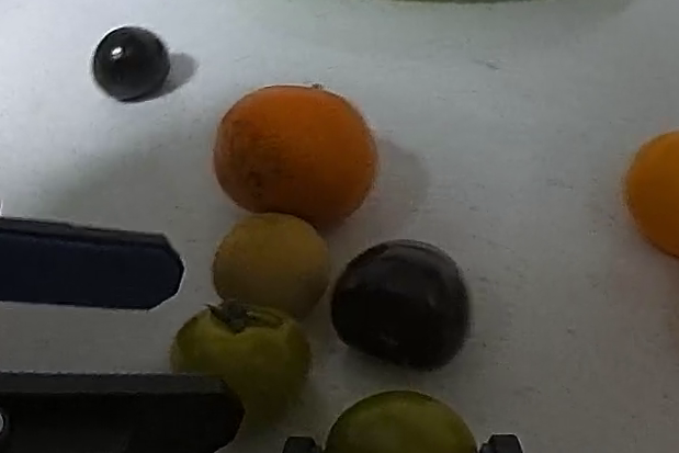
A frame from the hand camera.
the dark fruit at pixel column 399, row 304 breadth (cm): 2.9
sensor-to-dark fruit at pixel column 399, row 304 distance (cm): 13.7
